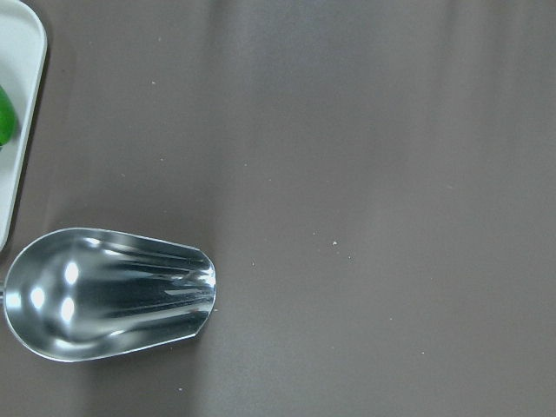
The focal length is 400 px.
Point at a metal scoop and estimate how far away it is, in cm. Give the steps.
Position in the image: (91, 293)
Endpoints: (109, 231), (109, 355)
Apparent size = 355 - 231 = 124 px
Actual size ≈ 9.4 cm
Distance = focal length * actual size / apparent size = 400 * 9.4 / 124 = 30.3 cm
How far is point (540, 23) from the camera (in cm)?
35.2
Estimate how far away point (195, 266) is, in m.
0.33
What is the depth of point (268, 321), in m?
0.34
